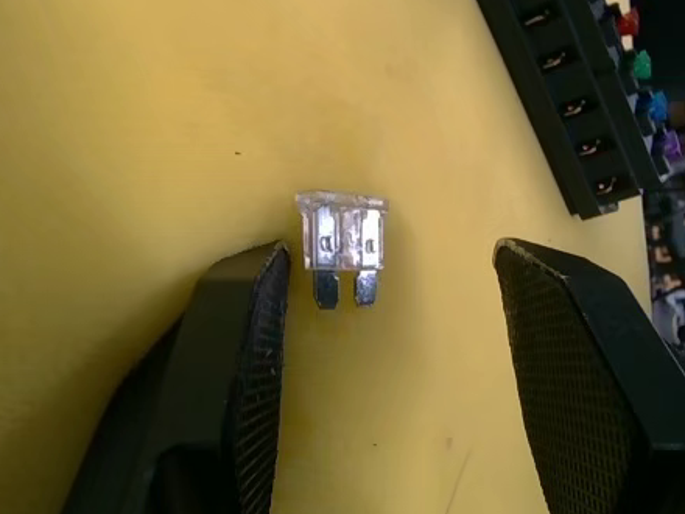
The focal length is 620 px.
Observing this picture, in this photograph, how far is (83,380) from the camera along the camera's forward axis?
0.070 metres

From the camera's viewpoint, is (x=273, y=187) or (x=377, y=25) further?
(x=377, y=25)

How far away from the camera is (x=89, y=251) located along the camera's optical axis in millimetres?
73

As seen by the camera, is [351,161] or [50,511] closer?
[50,511]

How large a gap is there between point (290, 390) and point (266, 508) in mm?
22

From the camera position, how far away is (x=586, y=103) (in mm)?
203

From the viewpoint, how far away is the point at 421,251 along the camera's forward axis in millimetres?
126

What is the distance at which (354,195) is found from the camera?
102 mm

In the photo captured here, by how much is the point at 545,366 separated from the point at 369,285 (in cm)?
3.3

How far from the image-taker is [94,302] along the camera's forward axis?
0.072m

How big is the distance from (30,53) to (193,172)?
26 millimetres

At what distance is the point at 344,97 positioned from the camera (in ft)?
0.388

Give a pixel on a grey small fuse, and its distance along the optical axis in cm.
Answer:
(344, 237), 9.9 cm

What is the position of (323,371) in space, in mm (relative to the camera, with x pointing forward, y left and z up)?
(98, 3, -18)

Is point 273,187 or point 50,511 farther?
point 273,187

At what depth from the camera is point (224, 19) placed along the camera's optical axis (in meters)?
0.096

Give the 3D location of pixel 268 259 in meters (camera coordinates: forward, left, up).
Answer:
(0.084, 0.010, 0.000)

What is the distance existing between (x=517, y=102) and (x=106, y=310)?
17.8 centimetres
